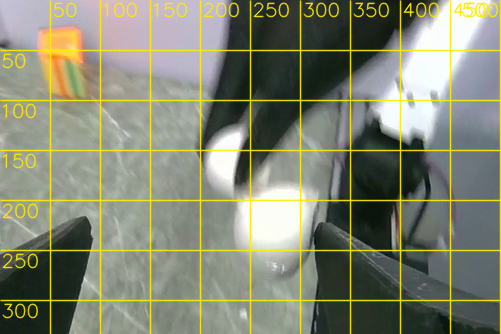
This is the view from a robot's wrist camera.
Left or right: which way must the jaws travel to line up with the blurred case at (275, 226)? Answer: Right
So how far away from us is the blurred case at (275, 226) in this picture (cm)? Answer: 11.6 cm
